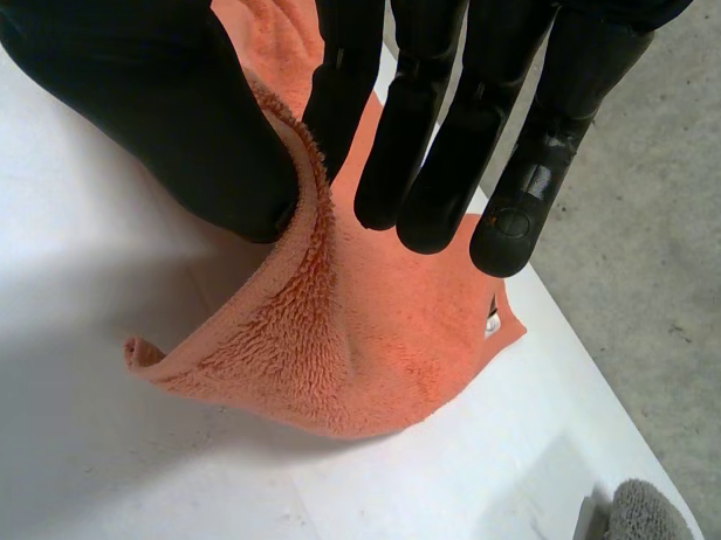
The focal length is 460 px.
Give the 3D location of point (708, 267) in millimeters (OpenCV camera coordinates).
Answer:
(417, -3, 547)

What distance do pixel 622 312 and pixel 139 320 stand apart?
605 mm

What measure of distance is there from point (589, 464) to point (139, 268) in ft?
1.357

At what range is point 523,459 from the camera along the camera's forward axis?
331 mm

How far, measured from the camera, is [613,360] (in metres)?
0.615

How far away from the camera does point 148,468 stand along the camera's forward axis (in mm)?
155

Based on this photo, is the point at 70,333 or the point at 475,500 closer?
the point at 70,333

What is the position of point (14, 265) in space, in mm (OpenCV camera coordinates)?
(-118, -1, 156)

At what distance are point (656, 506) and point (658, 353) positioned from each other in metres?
0.316

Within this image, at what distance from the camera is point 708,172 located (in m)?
0.536

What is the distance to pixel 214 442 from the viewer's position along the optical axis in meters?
0.176

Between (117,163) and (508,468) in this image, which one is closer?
(117,163)

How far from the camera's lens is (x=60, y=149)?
0.190m

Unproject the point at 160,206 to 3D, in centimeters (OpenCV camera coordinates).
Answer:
(-9.2, -3.0, 21.2)

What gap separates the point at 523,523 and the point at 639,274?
16.58 inches

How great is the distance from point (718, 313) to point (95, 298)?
650mm

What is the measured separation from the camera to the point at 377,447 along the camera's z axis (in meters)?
0.234

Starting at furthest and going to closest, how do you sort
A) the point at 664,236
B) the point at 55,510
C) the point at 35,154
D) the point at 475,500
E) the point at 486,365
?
1. the point at 664,236
2. the point at 486,365
3. the point at 475,500
4. the point at 35,154
5. the point at 55,510

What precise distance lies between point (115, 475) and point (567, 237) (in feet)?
2.003

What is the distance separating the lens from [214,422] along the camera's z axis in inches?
7.09

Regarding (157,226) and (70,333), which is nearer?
(70,333)

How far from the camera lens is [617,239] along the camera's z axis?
596mm

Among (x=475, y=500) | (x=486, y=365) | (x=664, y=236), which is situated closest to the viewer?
(x=475, y=500)
